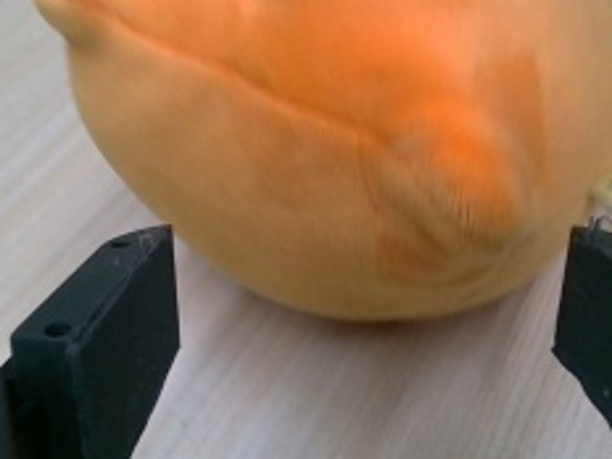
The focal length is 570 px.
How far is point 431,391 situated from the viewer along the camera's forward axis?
14.6 cm

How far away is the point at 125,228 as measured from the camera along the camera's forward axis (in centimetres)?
19.8

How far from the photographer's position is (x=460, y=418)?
141 mm

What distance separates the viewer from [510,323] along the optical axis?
6.12 inches

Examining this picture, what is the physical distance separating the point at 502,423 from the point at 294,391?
0.053 metres

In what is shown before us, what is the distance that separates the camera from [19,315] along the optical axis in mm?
180

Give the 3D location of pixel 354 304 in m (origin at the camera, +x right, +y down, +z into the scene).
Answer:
(0.011, 0.017, 0.131)

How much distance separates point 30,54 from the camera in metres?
0.283

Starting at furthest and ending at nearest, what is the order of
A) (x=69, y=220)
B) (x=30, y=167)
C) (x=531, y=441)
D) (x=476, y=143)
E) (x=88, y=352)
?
(x=30, y=167), (x=69, y=220), (x=531, y=441), (x=476, y=143), (x=88, y=352)

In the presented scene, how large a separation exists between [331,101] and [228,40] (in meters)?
0.024

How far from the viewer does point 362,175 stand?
4.32 inches

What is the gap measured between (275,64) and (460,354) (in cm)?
9.0

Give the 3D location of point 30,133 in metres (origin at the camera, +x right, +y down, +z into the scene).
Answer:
(-0.115, -0.040, 0.241)

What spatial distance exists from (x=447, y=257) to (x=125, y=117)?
75 millimetres

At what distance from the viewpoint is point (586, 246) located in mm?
90

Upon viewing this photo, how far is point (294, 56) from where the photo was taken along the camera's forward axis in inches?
4.30

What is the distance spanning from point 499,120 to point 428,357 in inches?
2.86

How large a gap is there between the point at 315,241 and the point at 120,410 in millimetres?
54

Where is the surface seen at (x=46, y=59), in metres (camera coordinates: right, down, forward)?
(-0.125, -0.082, 0.279)

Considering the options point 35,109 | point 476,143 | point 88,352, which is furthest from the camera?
point 35,109

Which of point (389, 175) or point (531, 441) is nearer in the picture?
point (389, 175)

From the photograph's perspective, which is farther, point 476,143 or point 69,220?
point 69,220
